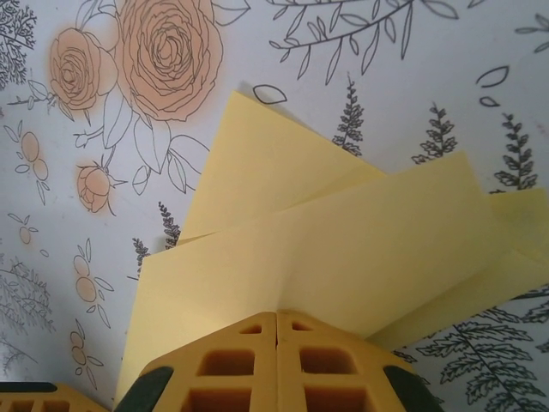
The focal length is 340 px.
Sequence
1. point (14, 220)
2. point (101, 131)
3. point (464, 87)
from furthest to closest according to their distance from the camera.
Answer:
point (14, 220)
point (101, 131)
point (464, 87)

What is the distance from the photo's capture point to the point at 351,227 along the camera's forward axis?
3.01 inches

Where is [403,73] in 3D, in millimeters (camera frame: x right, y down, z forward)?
(26, -27, 68)

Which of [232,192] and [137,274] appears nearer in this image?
[232,192]

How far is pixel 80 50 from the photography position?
0.110m

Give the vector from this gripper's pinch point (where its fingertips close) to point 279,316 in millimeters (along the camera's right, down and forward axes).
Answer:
(0, -6, -7)

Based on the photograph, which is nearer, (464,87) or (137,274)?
(464,87)

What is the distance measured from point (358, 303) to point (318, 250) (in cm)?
1.5

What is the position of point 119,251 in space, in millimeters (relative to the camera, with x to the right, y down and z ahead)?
(-56, 17, 121)

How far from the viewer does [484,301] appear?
0.227 ft

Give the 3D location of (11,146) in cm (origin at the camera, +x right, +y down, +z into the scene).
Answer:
(-11.0, -2.5, 14.0)

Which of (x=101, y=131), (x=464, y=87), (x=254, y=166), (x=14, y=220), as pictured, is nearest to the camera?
(x=464, y=87)

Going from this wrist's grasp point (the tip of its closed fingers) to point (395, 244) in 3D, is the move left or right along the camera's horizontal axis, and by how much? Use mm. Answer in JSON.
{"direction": "right", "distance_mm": 25}

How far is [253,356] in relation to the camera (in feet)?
0.231

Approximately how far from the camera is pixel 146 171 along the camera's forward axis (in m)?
0.107

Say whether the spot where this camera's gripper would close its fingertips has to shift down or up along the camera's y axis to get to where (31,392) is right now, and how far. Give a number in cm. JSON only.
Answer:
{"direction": "down", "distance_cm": 4.5}

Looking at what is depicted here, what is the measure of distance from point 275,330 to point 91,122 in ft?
0.302

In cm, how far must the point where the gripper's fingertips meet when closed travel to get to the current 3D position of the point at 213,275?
2.4

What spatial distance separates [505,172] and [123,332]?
0.440 feet

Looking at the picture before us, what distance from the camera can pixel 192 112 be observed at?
0.094 metres

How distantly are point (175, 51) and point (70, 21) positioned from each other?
0.151 ft

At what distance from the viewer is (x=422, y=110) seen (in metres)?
0.068

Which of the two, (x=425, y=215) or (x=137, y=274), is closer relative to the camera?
(x=425, y=215)

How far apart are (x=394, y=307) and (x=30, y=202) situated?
14.9 centimetres

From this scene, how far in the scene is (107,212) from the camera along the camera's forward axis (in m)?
0.120

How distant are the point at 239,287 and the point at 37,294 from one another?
0.119 m

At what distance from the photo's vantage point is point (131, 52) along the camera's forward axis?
0.327 feet
